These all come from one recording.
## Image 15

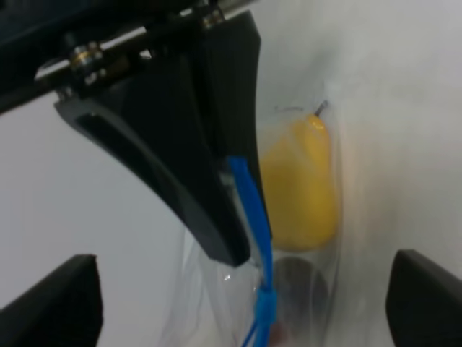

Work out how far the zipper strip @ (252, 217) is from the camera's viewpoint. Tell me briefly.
Looks like 13.7 cm.

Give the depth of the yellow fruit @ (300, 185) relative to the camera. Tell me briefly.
Around 24.6 cm.

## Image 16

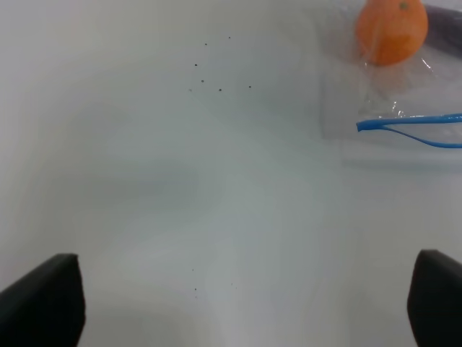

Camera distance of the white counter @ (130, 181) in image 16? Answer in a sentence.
The white counter @ (130, 181) in image 16 sits about 37.3 cm away.

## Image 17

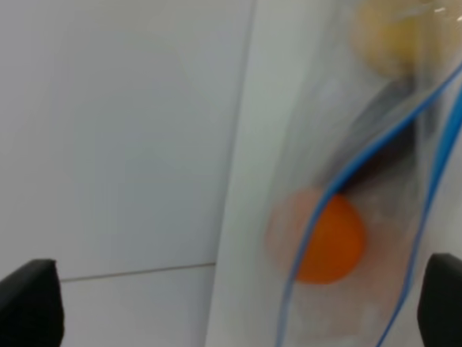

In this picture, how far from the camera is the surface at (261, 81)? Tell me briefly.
45.0 cm.

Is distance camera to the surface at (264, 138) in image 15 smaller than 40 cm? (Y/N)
Y

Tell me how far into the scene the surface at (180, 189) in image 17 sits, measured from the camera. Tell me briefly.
Around 49.1 cm.

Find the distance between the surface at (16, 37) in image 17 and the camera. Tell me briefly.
43.2 cm, roughly.

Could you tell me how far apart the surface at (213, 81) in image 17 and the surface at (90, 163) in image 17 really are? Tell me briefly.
Somewhere around 14.5 cm.

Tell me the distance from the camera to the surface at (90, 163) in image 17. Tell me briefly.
47.0 cm from the camera.

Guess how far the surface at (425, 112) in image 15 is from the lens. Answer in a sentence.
I'd estimate 24.5 cm.

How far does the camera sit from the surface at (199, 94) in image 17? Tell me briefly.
Close to 47.3 cm.

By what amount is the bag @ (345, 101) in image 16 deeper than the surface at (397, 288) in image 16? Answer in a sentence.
The bag @ (345, 101) in image 16 is farther by 11.1 cm.

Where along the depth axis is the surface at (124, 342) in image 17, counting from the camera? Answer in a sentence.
The camera is 53.2 cm from the surface at (124, 342) in image 17.

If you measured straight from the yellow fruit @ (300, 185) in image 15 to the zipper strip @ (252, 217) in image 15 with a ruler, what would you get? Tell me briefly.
Around 11.4 cm.

